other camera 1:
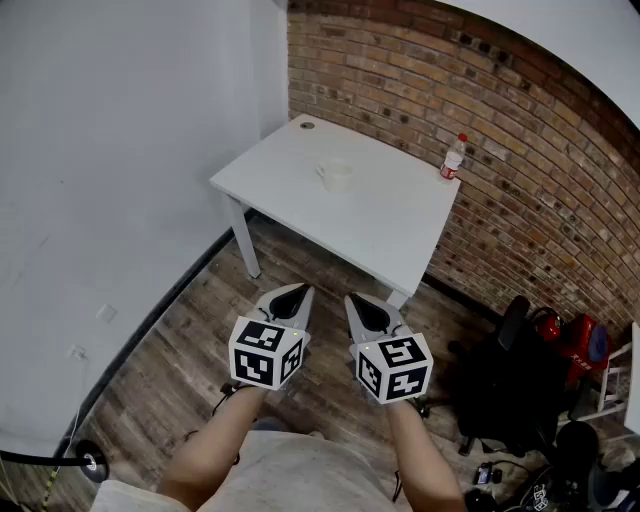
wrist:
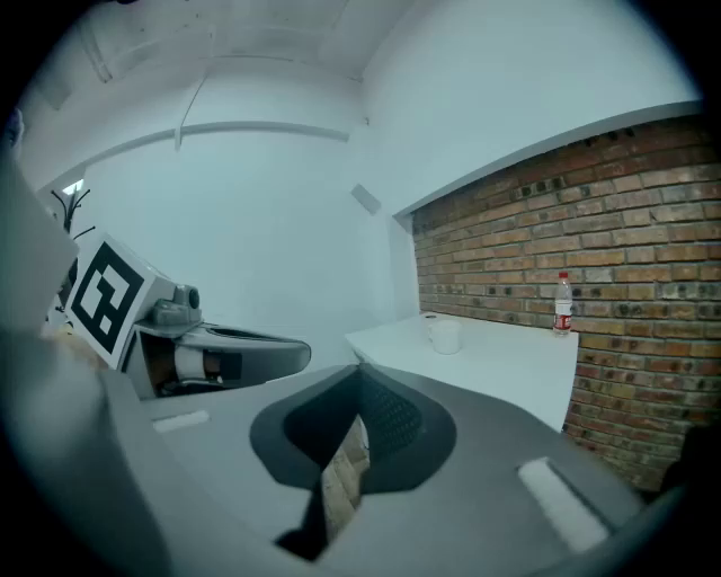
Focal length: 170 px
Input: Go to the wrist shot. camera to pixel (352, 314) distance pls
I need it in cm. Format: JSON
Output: {"estimate_cm": 109.7}
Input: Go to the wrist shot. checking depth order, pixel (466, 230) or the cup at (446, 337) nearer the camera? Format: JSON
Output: {"estimate": "cup at (446, 337)"}
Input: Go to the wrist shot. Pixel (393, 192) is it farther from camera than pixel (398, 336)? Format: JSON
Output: {"estimate": true}
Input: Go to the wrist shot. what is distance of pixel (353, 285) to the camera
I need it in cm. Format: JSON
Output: {"estimate_cm": 110.1}
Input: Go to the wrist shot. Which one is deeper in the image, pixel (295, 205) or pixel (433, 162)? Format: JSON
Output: {"estimate": "pixel (295, 205)"}
